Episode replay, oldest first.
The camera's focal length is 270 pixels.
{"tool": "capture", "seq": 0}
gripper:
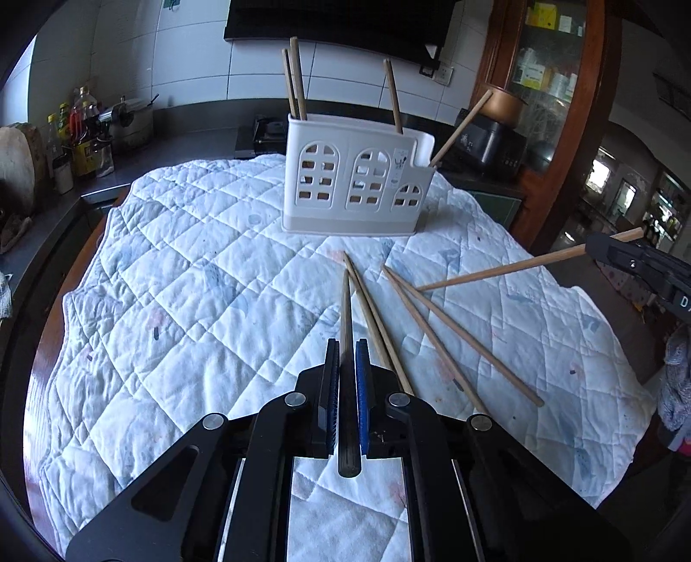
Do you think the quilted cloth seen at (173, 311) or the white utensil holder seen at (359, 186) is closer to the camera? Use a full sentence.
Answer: Between the quilted cloth seen at (173, 311) and the white utensil holder seen at (359, 186), the one that comes first in depth is the quilted cloth.
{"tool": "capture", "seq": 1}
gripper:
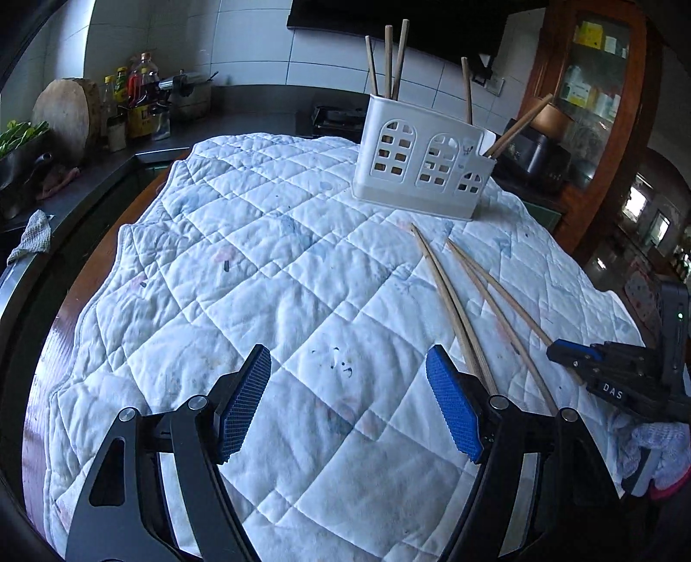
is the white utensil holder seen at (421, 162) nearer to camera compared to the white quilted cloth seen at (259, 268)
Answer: no
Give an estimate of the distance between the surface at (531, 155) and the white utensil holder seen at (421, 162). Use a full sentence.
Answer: Measured in 3D, the distance from the surface at (531, 155) to the white utensil holder seen at (421, 162) is 0.850 meters.
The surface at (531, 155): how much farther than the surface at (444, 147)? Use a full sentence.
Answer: How much farther the surface at (531, 155) is than the surface at (444, 147) from the camera: 0.488 meters.
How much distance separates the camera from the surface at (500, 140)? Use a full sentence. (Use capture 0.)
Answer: Relative to the camera, the surface at (500, 140) sits at a depth of 0.783 meters.
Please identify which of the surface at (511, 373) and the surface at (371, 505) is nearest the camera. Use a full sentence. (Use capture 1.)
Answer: The nearer to the camera, of the surface at (511, 373) and the surface at (371, 505), is the surface at (371, 505).
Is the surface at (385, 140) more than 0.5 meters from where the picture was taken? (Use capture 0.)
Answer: no
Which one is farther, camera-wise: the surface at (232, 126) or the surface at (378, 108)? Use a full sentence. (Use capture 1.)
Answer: From the camera's viewpoint, the farther of the surface at (232, 126) and the surface at (378, 108) is the surface at (232, 126).
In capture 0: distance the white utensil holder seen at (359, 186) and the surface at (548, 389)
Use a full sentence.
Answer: Measured in 3D, the distance from the white utensil holder seen at (359, 186) to the surface at (548, 389) is 0.321 meters.
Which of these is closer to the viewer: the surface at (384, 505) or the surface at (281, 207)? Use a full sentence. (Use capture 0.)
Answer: Between the surface at (384, 505) and the surface at (281, 207), the lens is nearest to the surface at (384, 505).
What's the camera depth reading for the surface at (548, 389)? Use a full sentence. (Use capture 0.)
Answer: The distance from the camera to the surface at (548, 389) is 0.209 meters.
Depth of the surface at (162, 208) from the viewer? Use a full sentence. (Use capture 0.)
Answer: In camera coordinates, the surface at (162, 208) has a depth of 0.333 meters.
